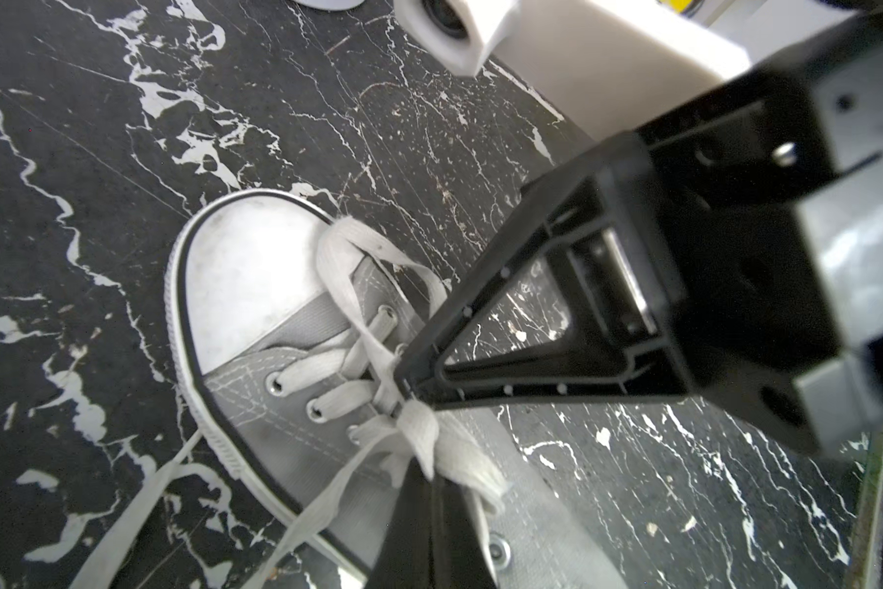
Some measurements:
### offset fingertips→the white toe cap seen at column 247, row 275, gripper frame, all three axes
[cm]
6.5 cm left, 3.9 cm up and 4.2 cm forward

